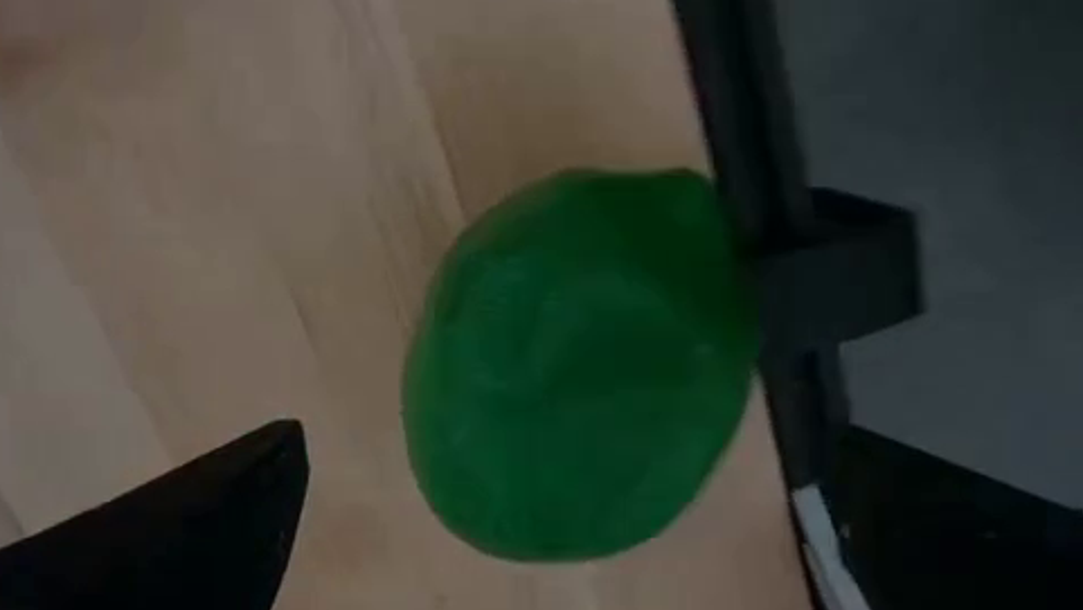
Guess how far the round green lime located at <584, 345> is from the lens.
124 mm
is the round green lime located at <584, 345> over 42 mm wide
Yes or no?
Yes
